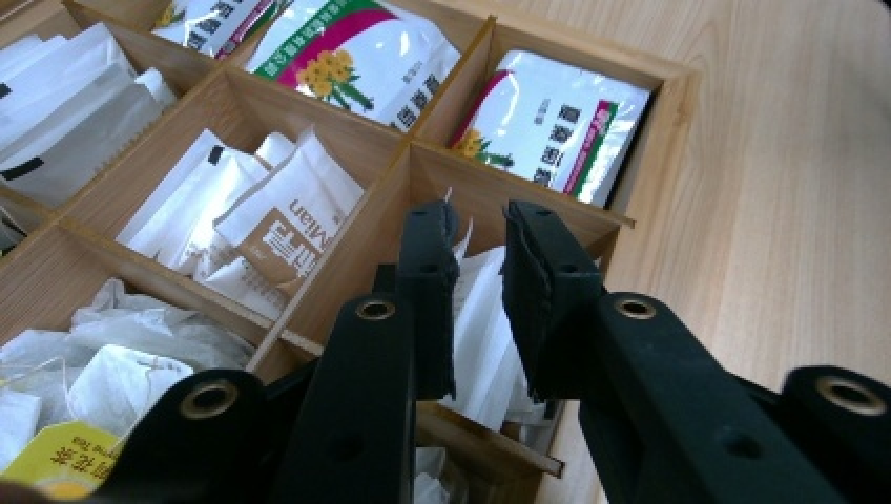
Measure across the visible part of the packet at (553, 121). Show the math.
Real size: about 5.5 cm
Endpoints: (483, 94), (622, 148)
Size in pixels = sqrt((622 - 483)^2 + (148 - 94)^2) = 149 px
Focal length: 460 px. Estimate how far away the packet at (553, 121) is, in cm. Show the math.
Depth = focal length * real size / size in pixels = 460 * 5.5 / 149 = 17.0 cm
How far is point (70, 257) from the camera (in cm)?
12.5
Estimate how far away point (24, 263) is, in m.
0.12
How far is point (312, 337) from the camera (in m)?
0.12
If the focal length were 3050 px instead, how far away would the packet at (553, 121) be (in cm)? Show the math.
Depth = focal length * real size / size in pixels = 3050 * 5.5 / 149 = 112.6 cm
